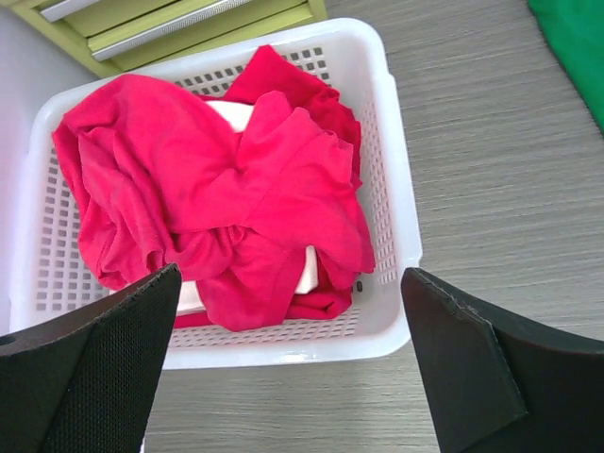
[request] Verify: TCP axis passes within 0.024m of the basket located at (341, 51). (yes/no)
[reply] No
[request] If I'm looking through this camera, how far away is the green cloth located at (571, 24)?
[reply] 0.342m
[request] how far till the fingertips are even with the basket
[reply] 0.231m
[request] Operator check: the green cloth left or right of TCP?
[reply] Right
